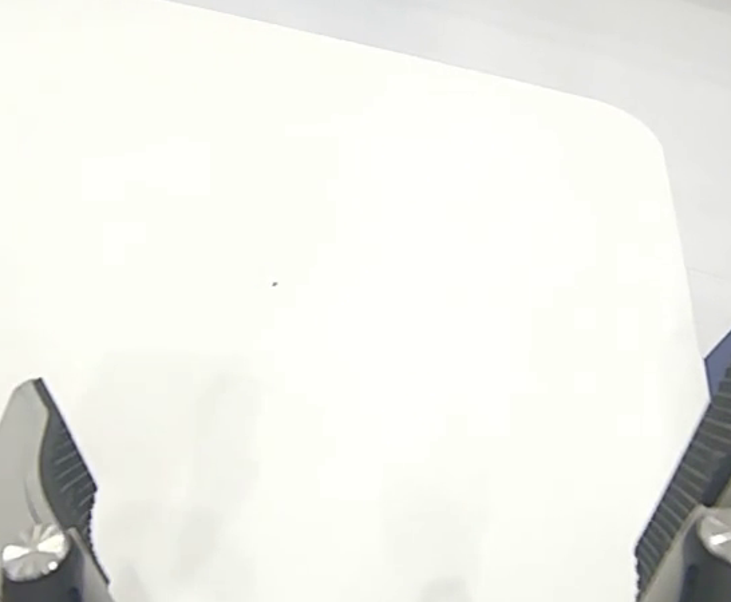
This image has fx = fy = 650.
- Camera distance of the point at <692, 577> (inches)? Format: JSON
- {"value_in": 2.8}
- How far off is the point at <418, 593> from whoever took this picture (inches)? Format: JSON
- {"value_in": 9.5}
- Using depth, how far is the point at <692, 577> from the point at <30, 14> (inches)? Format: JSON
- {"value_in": 21.1}
